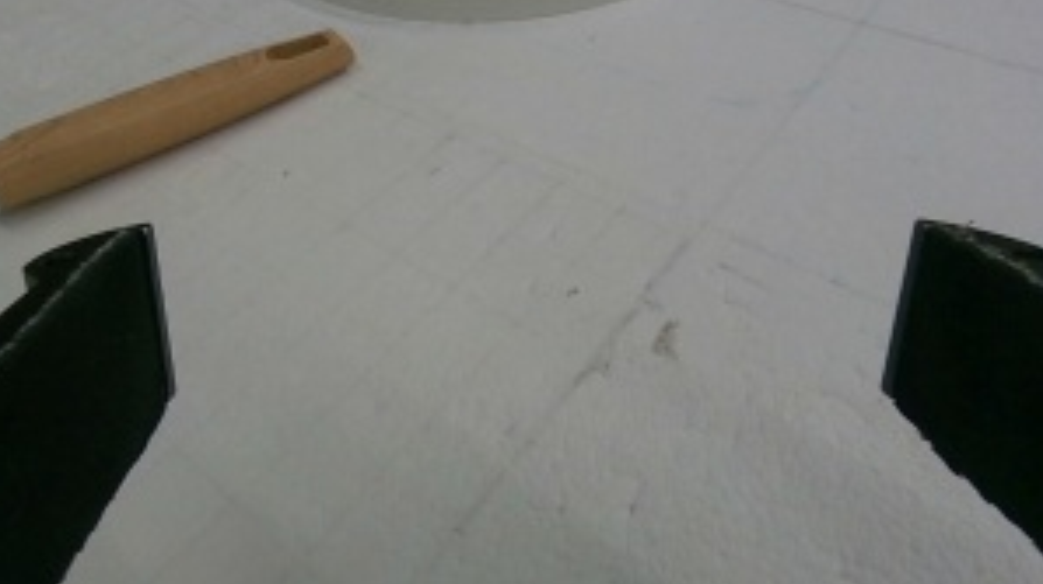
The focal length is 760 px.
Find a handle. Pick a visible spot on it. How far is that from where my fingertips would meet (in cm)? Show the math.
Where the fingertips would meet: at (503, 263), depth ≈ 11.2 cm
Handle: at (117, 131), depth ≈ 22.3 cm
Ahead = object depth − fingertip depth = 22.3 − 11.2 = 11.1 cm
Right of the fingertips ≈ -10.4 cm
Down from the fingertips ≈ -3.2 cm
Distance = √(ahead² + right² + down²) = √(11.1² + (-10.4)² + (-3.2)²) = 15.5 cm
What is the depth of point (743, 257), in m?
0.190
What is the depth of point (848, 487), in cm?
14.5
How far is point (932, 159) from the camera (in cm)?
21.0
